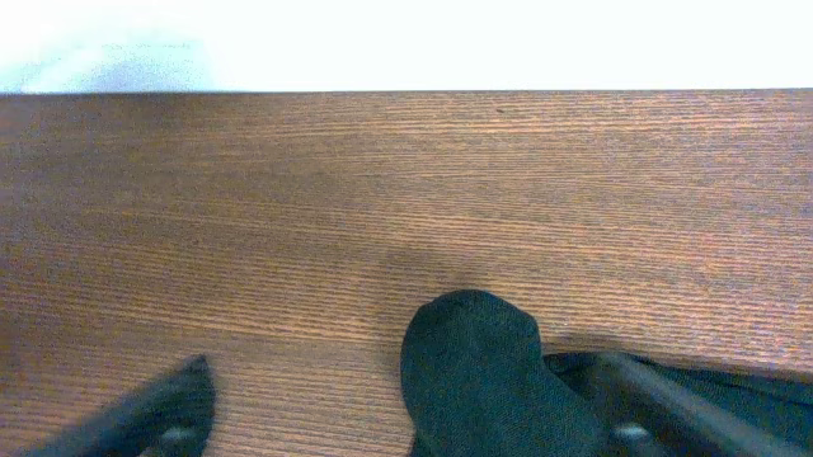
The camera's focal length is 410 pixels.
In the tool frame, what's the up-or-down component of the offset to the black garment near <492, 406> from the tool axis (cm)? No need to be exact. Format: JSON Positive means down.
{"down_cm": 6}
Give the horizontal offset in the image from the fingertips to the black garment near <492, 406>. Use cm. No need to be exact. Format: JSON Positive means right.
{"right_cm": 3}
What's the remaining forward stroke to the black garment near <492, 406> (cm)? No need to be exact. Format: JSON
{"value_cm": 4}
